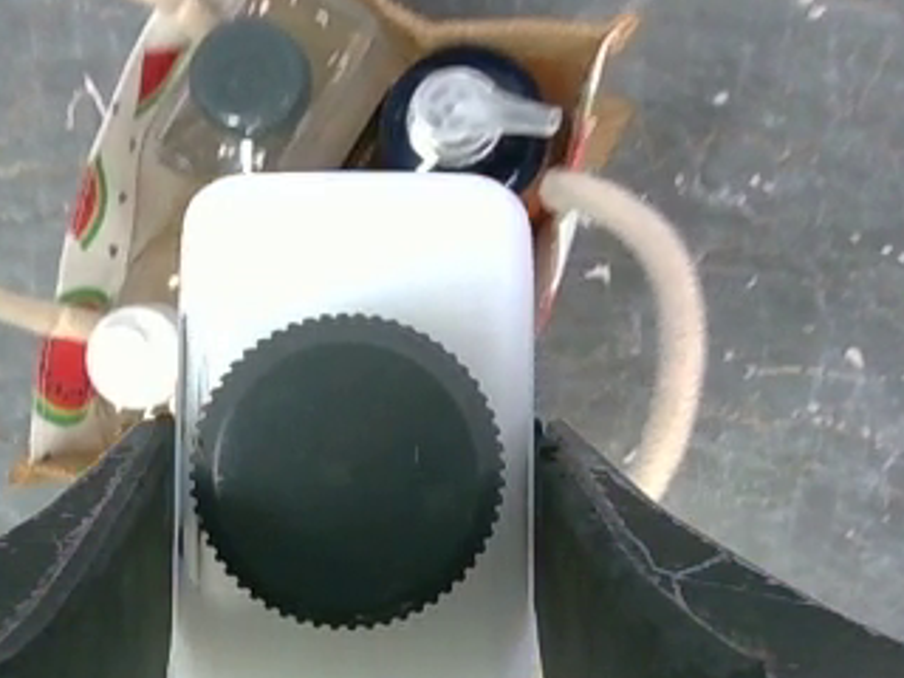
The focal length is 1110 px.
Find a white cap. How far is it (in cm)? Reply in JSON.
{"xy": [134, 346], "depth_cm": 32.0}
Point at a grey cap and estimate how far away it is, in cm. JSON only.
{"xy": [247, 69], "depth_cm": 32.1}
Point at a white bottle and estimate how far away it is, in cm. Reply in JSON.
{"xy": [416, 258], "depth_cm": 13.5}
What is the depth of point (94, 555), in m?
0.10
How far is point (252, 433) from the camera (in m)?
0.12
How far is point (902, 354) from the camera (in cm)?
46.0
